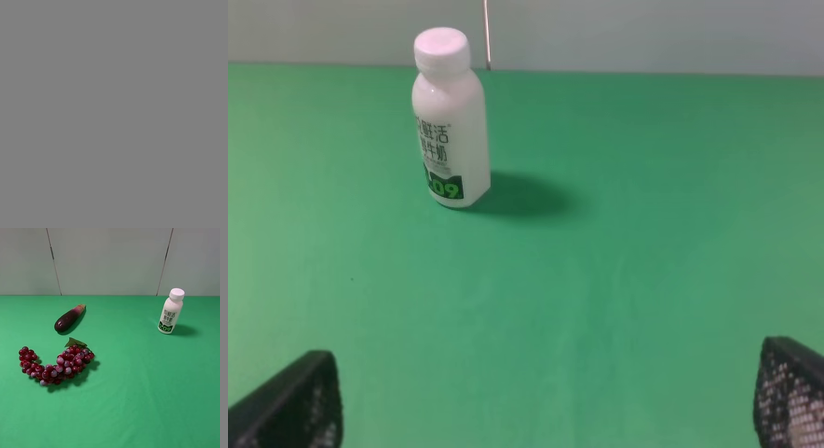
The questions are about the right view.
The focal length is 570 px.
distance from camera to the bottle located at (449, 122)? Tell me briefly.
Depth: 435 millimeters.
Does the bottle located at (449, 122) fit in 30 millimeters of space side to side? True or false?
False.
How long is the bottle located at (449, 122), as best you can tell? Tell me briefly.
close to 155 millimeters
